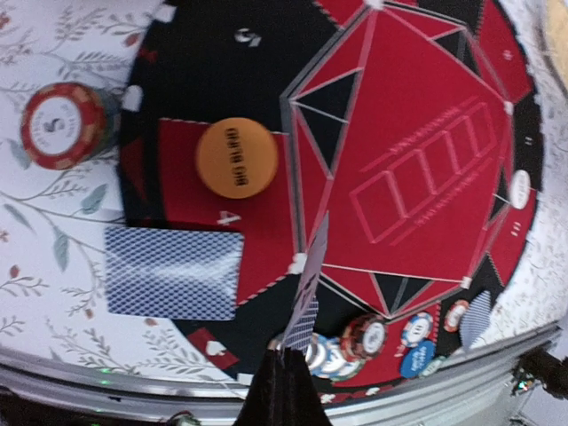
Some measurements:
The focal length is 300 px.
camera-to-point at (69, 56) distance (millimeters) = 135
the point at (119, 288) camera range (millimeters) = 167
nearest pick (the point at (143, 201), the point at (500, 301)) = point at (143, 201)
